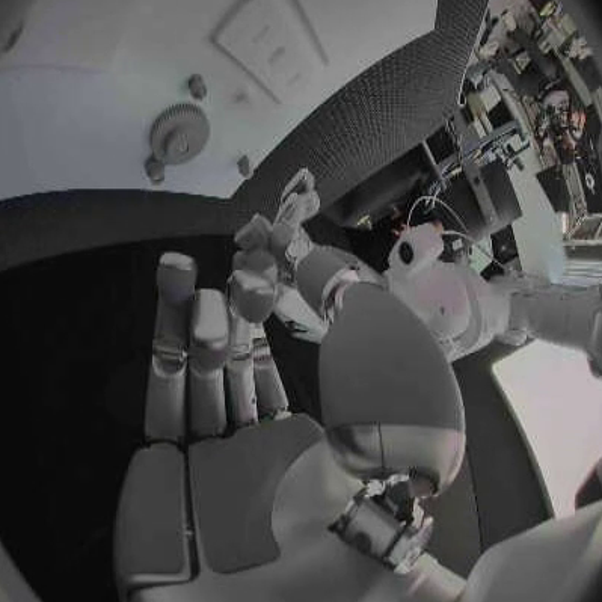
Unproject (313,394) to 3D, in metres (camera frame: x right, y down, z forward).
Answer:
(0.080, 0.481, 1.260)

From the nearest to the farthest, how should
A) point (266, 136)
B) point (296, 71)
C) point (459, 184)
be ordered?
point (296, 71), point (266, 136), point (459, 184)

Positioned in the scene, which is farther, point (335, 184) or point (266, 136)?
point (335, 184)

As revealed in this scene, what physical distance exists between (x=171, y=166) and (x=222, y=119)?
7.5 centimetres

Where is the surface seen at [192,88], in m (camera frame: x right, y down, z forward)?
(-0.088, -0.141, 0.118)

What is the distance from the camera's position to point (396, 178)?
45.67 inches

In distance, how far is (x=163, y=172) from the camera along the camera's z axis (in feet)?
0.557

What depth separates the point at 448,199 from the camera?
38.11 inches

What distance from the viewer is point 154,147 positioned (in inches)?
5.59

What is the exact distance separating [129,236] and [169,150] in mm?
172

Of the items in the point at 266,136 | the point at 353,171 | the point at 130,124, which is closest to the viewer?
the point at 130,124

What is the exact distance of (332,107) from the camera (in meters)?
0.251

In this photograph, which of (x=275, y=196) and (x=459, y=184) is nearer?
(x=275, y=196)

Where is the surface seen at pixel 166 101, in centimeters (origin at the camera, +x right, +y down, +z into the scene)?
(-11.5, -14.0, 12.1)

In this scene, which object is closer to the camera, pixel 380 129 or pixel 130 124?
pixel 130 124

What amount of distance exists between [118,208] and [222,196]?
17.0 cm

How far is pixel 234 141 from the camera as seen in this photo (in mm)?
218

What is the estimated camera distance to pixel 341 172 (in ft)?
1.633

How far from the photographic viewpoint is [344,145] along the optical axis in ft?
1.223

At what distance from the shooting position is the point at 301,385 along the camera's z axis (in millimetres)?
1188

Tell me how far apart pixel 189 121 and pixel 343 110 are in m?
0.236

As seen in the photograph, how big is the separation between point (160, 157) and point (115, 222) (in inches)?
4.71

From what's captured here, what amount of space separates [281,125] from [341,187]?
41.1 centimetres
